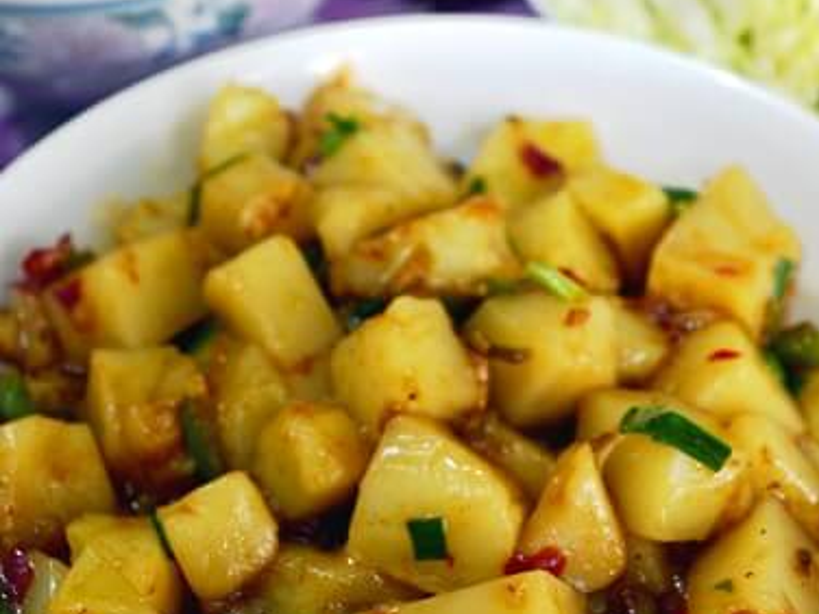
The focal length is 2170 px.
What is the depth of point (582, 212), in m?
0.358
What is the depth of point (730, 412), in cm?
32.4
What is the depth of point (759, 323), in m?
0.346
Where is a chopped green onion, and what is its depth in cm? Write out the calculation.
Position in the image: (678, 434)
Opposite edges: (628, 412), (728, 458)
Apparent size = √((728 - 628)² + (458 - 412)²) = 110 px
Real size ≈ 1.6 cm
Depth = focal length · real size / apparent size = 2170 · 1.6 / 110 = 31.6 cm
